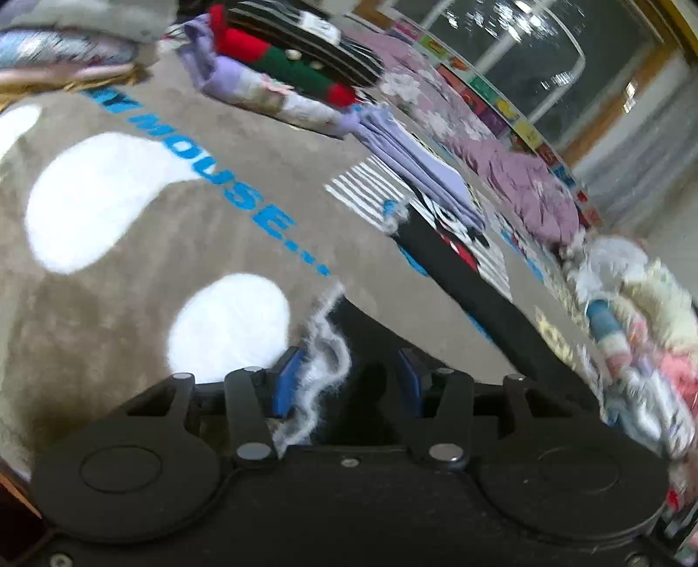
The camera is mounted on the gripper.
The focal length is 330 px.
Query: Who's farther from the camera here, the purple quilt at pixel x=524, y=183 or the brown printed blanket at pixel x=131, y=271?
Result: The purple quilt.
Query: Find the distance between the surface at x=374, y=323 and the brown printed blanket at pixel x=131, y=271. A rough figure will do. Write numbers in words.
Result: Six inches.
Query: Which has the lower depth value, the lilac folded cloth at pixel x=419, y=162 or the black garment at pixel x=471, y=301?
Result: The black garment.
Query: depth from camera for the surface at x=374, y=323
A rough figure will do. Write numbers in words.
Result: Eight inches.
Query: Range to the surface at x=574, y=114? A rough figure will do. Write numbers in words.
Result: Fifty-six inches.
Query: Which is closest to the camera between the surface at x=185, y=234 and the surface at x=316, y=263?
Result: The surface at x=185, y=234.
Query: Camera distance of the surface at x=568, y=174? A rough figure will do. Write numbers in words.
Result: Sixty-one inches.
